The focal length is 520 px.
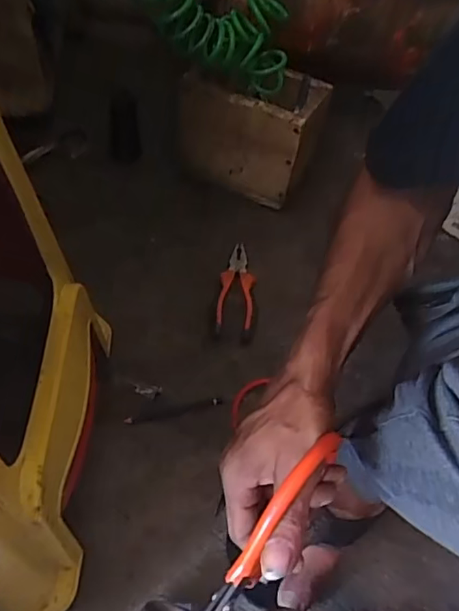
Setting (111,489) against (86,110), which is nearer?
(111,489)

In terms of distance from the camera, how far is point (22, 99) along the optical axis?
2.676ft

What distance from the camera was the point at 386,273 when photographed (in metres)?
0.409

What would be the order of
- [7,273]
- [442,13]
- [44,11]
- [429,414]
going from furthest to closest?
[44,11] → [442,13] → [7,273] → [429,414]

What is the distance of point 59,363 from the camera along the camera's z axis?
46.5cm

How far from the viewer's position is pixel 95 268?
710 millimetres

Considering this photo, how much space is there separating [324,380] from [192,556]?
0.294 metres

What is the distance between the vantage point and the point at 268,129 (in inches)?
29.89

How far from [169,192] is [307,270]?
24.9cm

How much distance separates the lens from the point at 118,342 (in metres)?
0.666

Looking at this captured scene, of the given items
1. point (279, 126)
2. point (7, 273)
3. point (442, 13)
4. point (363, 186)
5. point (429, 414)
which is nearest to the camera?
point (429, 414)

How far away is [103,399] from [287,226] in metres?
0.414

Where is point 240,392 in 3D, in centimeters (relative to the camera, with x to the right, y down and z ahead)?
(1.3, 10.7, 64.9)

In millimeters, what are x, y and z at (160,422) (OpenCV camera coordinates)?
(-82, 138, 620)

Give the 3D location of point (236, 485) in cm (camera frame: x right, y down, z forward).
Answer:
(0.5, 11.9, 34.7)

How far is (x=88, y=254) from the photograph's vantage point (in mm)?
714

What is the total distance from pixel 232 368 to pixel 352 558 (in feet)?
0.841

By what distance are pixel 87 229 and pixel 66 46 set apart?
1.846ft

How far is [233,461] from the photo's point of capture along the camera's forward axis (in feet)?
1.133

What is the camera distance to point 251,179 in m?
0.829

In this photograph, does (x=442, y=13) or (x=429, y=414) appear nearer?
(x=429, y=414)

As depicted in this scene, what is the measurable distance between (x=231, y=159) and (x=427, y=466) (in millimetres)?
628

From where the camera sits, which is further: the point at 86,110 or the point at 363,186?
the point at 86,110
